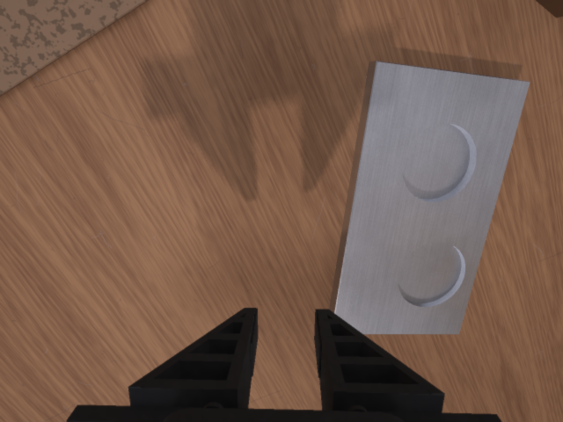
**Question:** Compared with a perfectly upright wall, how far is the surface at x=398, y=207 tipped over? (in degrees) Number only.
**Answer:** 90

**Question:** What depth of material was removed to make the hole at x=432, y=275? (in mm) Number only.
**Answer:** 4

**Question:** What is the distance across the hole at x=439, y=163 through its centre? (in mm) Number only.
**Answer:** 39

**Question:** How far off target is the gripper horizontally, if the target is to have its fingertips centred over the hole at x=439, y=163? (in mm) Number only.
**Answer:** 100

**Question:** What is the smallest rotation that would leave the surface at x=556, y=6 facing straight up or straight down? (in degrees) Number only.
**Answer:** 90

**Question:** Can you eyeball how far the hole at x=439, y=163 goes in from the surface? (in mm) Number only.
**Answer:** 5

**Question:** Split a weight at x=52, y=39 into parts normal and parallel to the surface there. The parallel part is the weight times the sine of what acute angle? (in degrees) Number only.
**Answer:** 9

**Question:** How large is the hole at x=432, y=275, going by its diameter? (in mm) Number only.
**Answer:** 39

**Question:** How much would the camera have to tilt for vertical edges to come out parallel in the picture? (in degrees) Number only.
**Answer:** 70

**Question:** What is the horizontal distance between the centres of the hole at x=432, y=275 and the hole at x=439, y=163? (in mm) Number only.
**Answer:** 62

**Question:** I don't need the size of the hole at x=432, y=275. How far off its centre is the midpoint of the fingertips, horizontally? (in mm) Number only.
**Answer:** 89

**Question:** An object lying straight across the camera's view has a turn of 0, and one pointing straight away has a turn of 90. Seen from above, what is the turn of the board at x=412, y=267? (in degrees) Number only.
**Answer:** 84

